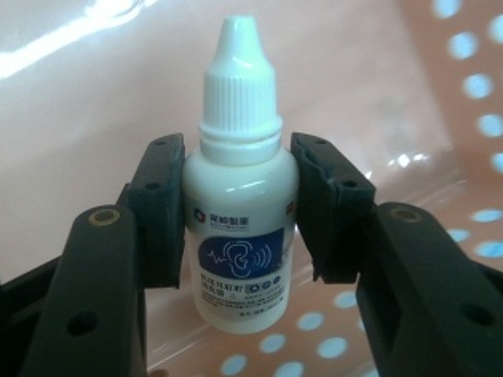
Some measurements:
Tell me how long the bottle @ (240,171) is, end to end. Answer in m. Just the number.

0.090

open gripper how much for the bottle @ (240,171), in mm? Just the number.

32

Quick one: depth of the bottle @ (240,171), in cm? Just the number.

9.1

